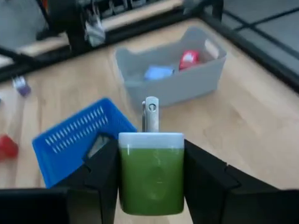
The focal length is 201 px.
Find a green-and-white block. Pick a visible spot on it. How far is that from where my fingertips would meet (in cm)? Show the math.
Where the fingertips would meet: pixel (147, 147), depth ≈ 10.9 cm
Green-and-white block: pixel (150, 171), depth ≈ 8.4 cm
Forward = object depth - fingertip depth = 8.4 - 10.9 = -2.5 cm
Right of the fingertips ≈ -0.1 cm
Down from the fingertips ≈ 0.6 cm
Distance = √(forward² + right² + down²) = √((-2.5)² + (-0.1)² + 0.6²) = 2.6 cm
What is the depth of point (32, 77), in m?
0.586
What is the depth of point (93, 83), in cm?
50.6
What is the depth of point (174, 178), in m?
0.085
